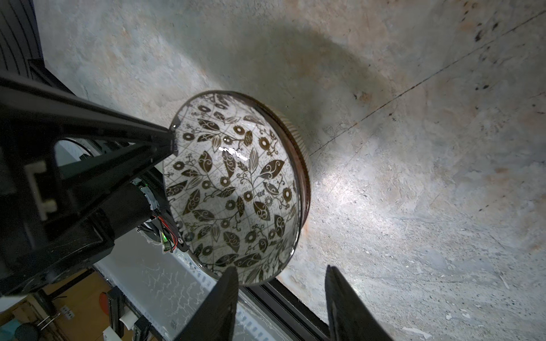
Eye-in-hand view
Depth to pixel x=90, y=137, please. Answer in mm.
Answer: 92 mm.
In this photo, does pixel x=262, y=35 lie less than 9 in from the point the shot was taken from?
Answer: Yes.
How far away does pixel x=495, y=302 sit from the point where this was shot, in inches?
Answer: 5.8 in.
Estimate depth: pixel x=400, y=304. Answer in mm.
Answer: 182 mm.
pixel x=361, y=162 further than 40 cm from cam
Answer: No.
